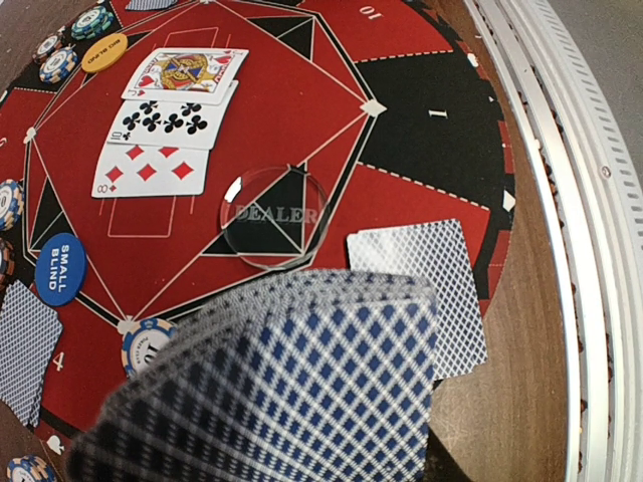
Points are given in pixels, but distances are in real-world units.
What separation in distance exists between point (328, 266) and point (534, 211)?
14.4 centimetres

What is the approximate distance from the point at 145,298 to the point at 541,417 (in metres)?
0.249

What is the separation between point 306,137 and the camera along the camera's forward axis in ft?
0.663

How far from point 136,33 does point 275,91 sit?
167 millimetres

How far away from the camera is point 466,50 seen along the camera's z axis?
23.2cm

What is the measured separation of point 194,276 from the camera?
178mm

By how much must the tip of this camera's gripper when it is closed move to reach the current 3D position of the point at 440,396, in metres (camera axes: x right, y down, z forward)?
(0.059, 0.027, 0.075)

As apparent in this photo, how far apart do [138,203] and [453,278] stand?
194 mm

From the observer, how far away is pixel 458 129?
209mm

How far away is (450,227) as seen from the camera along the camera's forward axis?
0.612 feet

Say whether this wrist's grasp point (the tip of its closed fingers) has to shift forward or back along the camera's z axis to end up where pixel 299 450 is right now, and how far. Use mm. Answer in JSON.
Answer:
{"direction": "back", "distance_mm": 43}

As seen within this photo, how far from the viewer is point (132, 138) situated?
0.194 metres

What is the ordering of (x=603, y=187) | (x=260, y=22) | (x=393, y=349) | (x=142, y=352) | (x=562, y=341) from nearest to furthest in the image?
(x=393, y=349), (x=142, y=352), (x=562, y=341), (x=603, y=187), (x=260, y=22)

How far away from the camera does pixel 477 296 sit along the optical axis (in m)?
0.175

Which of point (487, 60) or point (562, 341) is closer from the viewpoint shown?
point (562, 341)

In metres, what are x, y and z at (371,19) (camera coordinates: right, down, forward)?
(0.034, -0.193, 0.236)

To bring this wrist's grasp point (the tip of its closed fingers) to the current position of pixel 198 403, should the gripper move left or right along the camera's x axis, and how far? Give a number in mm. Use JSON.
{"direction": "left", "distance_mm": 18}

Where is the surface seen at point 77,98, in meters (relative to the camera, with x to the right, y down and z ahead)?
(-0.213, -0.128, 0.210)

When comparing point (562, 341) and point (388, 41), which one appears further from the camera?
point (388, 41)

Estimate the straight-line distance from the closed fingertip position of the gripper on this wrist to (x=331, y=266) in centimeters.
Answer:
9.9

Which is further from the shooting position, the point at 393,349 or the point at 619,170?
the point at 619,170

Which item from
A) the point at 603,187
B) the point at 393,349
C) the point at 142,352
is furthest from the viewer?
the point at 603,187

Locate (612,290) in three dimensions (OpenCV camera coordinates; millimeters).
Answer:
(202, 28, 184)

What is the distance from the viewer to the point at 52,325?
16.3 centimetres

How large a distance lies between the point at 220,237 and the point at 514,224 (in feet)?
0.593

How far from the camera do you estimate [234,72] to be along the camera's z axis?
211 mm

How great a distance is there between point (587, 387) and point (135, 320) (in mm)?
288
